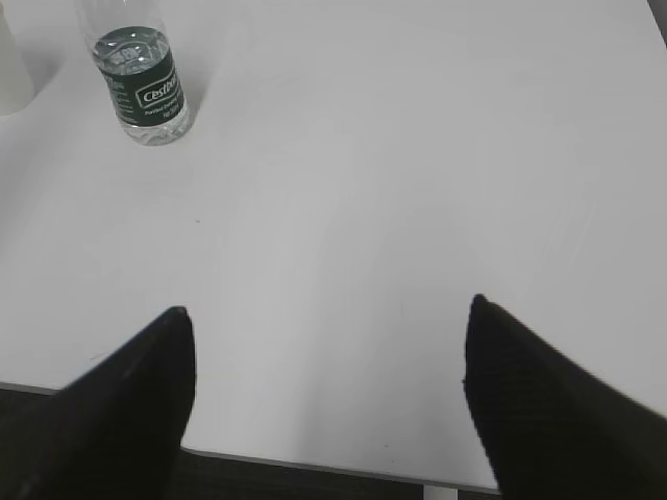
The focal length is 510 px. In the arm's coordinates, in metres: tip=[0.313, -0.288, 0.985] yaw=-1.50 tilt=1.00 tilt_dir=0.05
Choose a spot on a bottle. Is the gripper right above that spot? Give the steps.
Bottle: pixel (140, 83)
Where the gripper would land: (316, 472)
Error right in the image ≈ -0.135 m
Error up in the image ≈ 0.263 m
Image right, in the arm's axes = (cos(yaw), sin(yaw)) = (cos(-1.50), sin(-1.50)) = (0.071, -0.997)
Image up, in the arm's axes = (-sin(yaw), cos(yaw)) = (0.997, 0.071)
Move = error right × image right + error up × image up = -0.135 × (0.071, -0.997) + 0.263 × (0.997, 0.071) = (0.253, 0.153) m
Target = tip + move = (0.313, -0.288) + (0.253, 0.153) = (0.566, -0.135) m
Distance to move = √(0.253² + 0.153²) = 0.296 m
Lined up (within 0.02 m)? 0.296 ≥ 0.02, so no
